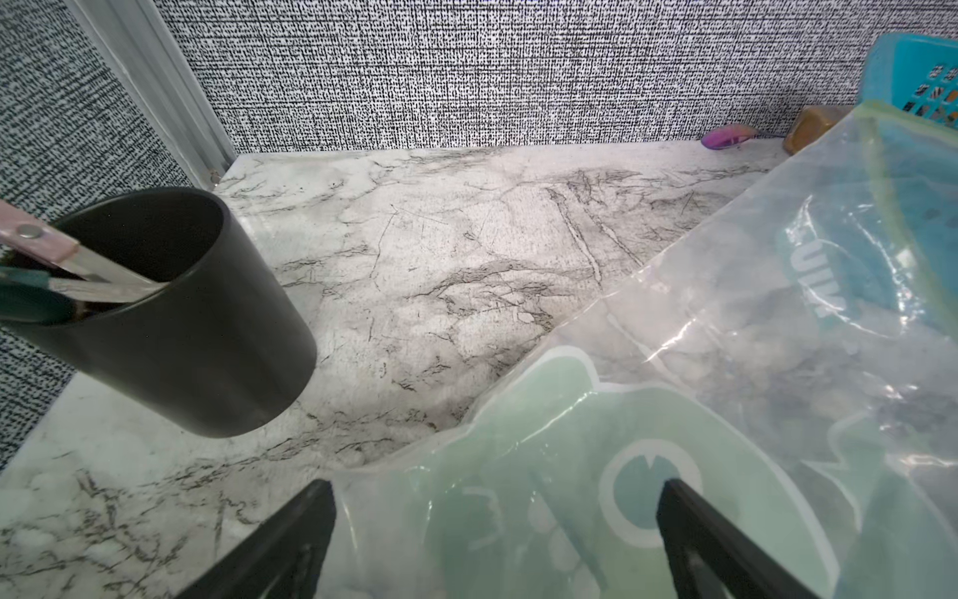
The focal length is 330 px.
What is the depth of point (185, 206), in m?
0.165
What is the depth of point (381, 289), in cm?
25.3
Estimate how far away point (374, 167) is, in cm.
36.1
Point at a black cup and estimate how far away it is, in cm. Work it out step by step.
Location: (207, 350)
Endpoints: (129, 396), (230, 213)
Size in pixels = √((230 - 129)² + (396 - 213)²) = 209 px
Real size ≈ 8.6 cm
Distance = focal length × real size / size in pixels = 330 × 8.6 / 209 = 13.6 cm
